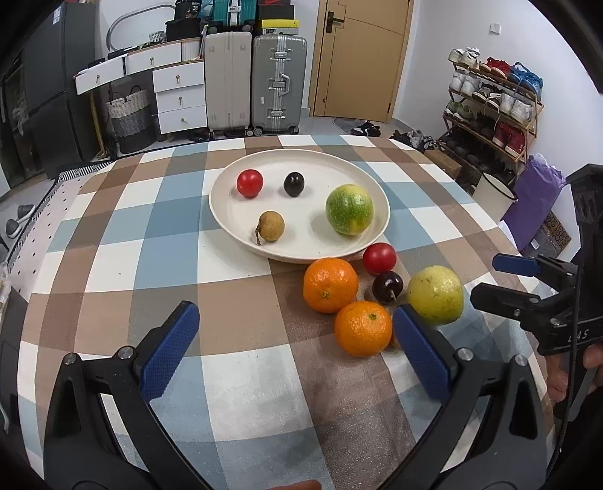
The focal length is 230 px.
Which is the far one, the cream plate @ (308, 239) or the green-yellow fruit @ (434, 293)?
cream plate
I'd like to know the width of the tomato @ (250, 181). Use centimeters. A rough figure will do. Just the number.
3
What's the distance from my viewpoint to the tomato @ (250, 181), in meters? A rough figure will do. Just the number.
0.25
